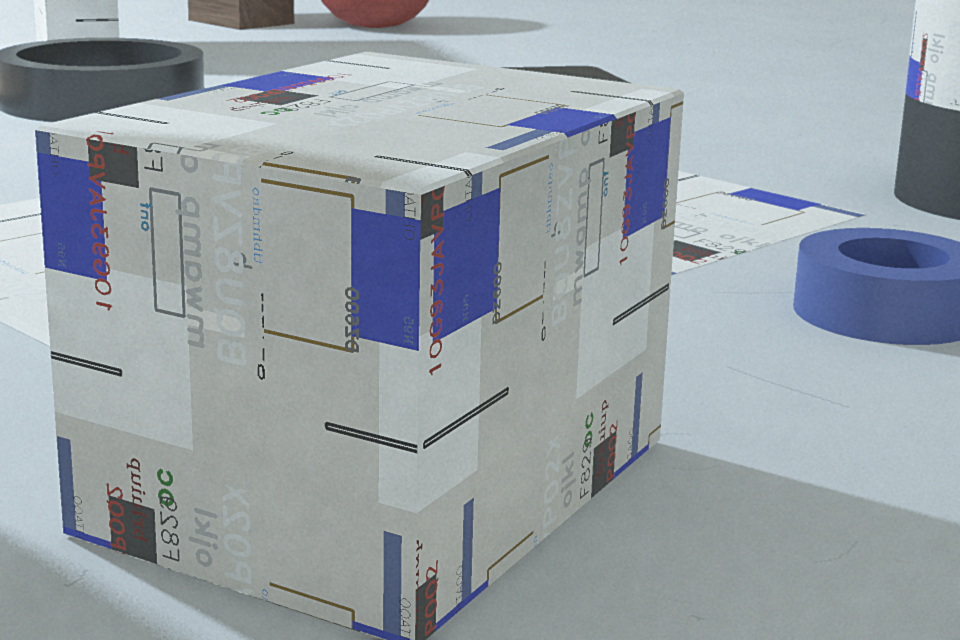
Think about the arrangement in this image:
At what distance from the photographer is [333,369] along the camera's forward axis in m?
0.259

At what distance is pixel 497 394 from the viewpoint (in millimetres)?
277

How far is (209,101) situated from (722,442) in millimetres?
144

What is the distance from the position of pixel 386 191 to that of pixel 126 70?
1.525ft

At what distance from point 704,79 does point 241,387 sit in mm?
601

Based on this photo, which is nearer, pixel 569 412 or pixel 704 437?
pixel 569 412

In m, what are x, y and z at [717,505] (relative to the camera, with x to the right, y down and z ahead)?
(0.051, 0.040, 0.327)

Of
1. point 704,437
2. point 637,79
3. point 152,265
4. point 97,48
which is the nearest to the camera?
point 152,265

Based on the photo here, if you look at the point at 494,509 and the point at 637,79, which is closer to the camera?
the point at 494,509

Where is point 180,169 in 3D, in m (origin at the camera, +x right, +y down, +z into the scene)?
(-0.052, -0.026, 0.264)

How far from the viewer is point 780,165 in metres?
0.637

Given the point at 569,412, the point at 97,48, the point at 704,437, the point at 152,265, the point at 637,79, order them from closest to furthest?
the point at 152,265 → the point at 569,412 → the point at 704,437 → the point at 97,48 → the point at 637,79

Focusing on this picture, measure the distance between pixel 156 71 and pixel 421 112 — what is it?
41.5cm

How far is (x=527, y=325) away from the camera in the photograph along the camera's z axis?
28.3cm

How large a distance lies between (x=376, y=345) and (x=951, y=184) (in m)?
0.363

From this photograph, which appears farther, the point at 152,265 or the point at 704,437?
the point at 704,437

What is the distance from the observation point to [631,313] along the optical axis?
0.327 m

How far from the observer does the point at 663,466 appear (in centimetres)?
34.5

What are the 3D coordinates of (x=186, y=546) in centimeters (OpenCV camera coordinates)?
(-5.6, 4.3, 28.8)

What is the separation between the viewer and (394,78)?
0.334 metres

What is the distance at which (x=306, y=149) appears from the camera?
0.265 meters

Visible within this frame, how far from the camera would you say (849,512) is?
32.5cm
